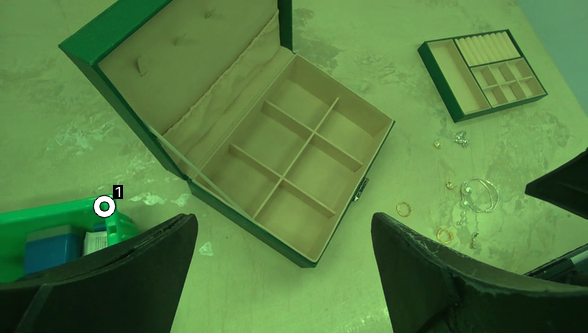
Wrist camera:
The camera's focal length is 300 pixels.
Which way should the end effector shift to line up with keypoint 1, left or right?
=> Left
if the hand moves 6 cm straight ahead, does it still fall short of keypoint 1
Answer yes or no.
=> Yes
